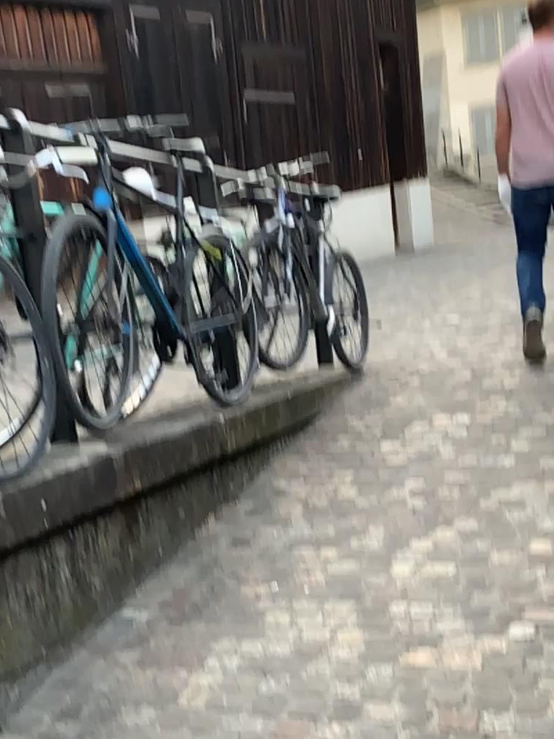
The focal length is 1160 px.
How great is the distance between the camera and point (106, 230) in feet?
12.8

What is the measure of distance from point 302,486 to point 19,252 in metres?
1.69

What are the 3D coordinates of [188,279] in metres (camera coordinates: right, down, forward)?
(-0.37, -0.37, 4.84)

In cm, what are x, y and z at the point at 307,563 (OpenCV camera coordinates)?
(10, 63, 376)

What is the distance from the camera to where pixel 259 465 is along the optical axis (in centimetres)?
486

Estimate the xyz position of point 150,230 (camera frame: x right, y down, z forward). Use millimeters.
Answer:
(-476, -520, 4416)

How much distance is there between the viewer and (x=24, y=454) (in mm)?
3198

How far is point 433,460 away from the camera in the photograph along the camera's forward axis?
467 centimetres

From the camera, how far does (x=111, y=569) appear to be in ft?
12.0

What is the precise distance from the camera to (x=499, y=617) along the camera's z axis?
319 cm

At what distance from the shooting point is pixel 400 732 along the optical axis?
2664mm

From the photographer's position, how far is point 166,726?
2.81 meters

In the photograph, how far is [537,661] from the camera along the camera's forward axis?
9.58 feet
